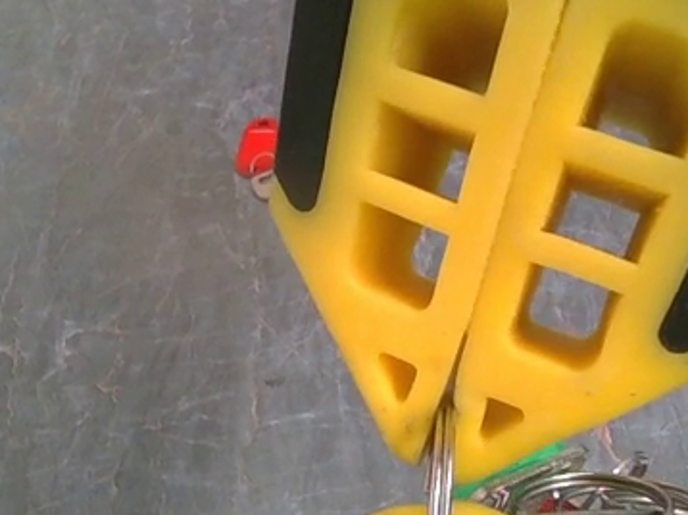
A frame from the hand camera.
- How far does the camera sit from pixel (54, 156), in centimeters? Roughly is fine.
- 46cm
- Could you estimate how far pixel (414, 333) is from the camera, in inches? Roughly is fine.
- 3in
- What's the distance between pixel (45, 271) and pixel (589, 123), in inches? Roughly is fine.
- 15in
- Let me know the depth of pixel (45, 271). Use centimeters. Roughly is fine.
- 40cm
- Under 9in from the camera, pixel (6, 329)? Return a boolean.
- False
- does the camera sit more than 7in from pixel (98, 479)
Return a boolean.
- True
